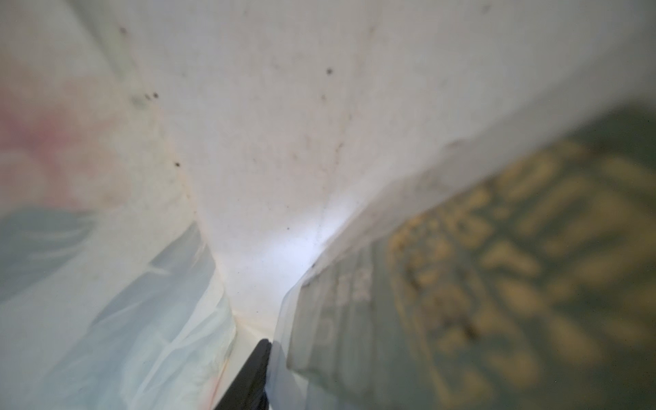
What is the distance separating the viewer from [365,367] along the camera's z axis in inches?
2.97

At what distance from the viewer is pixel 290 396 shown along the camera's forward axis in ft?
0.258

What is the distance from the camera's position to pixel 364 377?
0.074m
